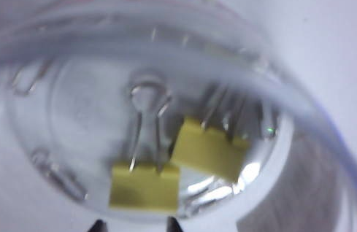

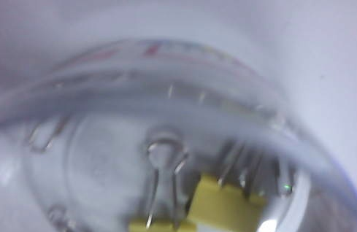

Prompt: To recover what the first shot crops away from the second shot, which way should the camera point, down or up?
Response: Up.

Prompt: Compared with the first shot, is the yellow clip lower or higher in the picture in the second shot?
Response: Lower.

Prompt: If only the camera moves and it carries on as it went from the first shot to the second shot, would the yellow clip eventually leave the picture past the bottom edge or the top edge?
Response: The bottom edge.

